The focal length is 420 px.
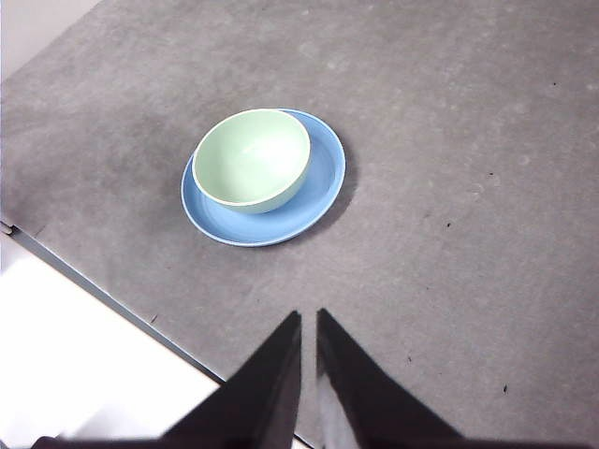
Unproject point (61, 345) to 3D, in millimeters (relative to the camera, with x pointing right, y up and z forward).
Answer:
(-266, -133, 460)

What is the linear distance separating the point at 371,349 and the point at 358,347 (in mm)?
320

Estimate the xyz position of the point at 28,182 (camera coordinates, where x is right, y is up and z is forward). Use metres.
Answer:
(-0.389, 0.057, 0.592)

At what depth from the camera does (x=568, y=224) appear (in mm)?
427

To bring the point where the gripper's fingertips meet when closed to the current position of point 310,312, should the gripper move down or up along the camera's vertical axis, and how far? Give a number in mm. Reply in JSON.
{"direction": "down", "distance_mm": 61}

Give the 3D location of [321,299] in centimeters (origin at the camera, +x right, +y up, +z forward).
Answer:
(1.5, -7.8, 43.1)

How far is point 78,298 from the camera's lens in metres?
0.487

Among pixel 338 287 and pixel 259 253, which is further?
pixel 259 253

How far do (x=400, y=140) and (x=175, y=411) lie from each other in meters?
0.385

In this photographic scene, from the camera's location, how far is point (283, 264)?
1.509 feet

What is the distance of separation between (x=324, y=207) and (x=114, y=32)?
54.9 cm

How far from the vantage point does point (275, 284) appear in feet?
1.474

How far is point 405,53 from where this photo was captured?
589 millimetres

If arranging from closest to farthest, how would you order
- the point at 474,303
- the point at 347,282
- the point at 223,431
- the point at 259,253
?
the point at 223,431, the point at 474,303, the point at 347,282, the point at 259,253

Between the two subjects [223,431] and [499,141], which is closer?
[223,431]

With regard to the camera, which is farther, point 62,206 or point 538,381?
point 62,206

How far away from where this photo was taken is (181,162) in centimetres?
56.4

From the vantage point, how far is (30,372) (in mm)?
449

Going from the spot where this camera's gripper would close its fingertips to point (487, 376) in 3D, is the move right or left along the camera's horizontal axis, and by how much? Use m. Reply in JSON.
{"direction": "right", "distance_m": 0.157}

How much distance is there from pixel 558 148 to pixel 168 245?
45.9 centimetres

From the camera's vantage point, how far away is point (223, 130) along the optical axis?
1.651 feet

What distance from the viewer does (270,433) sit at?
7.7 centimetres

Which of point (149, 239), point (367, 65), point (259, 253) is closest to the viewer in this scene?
point (259, 253)

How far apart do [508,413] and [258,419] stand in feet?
1.172

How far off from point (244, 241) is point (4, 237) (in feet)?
1.115

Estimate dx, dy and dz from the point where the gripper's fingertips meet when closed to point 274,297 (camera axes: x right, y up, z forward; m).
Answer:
(-0.035, -0.049, 0.319)

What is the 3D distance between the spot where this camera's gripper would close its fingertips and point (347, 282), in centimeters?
31.6
